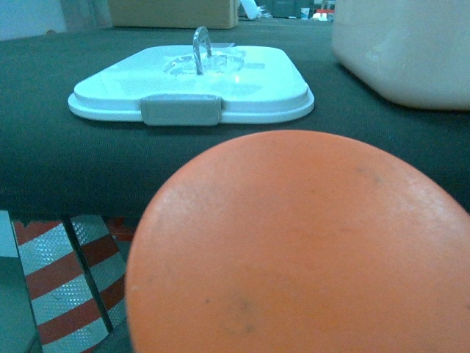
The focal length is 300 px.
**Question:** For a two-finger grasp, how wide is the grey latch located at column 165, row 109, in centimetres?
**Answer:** 2.6 cm

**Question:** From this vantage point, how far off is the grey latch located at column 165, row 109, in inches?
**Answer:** 9.7 in

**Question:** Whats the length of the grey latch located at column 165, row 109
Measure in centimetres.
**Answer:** 6.7 cm

